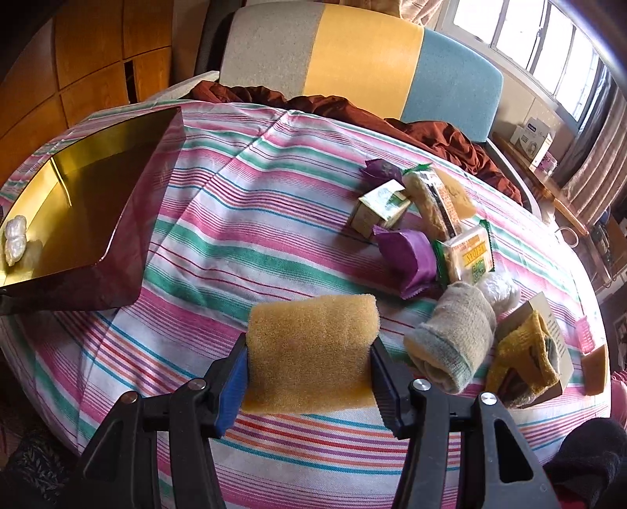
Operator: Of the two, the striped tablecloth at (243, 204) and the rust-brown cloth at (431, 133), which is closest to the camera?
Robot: striped tablecloth
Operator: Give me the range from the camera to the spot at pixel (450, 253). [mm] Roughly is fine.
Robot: 177
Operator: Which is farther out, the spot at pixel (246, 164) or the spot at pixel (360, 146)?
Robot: spot at pixel (360, 146)
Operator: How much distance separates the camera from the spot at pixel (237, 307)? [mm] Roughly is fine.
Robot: 152
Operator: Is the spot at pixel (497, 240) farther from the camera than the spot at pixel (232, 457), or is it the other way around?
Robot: spot at pixel (497, 240)
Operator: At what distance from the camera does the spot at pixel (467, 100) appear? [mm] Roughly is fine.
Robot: 569
